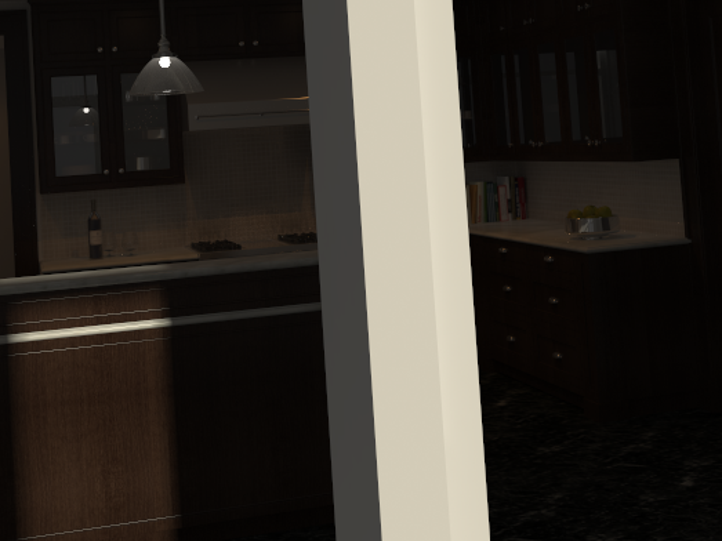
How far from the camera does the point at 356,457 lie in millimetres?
1166

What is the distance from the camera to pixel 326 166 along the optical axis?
46.3 inches

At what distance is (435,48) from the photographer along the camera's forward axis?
3.80 ft

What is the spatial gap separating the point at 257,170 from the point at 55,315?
364 cm

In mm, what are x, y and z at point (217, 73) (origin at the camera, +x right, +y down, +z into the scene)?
(-927, -1257, 7766)

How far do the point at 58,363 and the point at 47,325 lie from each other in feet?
0.51

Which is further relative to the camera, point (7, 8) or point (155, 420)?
point (7, 8)

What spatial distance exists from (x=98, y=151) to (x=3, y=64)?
3.97 meters

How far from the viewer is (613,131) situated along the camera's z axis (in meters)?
6.73

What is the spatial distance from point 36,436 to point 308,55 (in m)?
3.90

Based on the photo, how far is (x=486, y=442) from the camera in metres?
6.36

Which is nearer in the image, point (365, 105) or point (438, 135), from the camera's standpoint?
point (365, 105)

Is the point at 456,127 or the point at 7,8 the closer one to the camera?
the point at 456,127

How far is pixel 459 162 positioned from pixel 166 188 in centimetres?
711

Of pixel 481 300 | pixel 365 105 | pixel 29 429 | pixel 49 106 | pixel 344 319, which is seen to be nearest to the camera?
pixel 365 105

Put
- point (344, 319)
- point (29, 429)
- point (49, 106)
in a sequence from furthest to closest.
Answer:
point (49, 106)
point (29, 429)
point (344, 319)

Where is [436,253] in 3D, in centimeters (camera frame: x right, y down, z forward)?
(7, -2, 117)

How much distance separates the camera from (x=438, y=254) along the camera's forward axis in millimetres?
1176

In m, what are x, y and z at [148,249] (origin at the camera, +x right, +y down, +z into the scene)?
(-1.41, -0.14, 8.14)

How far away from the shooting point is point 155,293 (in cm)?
489

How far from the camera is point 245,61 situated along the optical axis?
7887mm

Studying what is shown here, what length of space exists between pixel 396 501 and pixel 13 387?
391 centimetres

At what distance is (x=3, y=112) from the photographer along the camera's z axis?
11174 mm
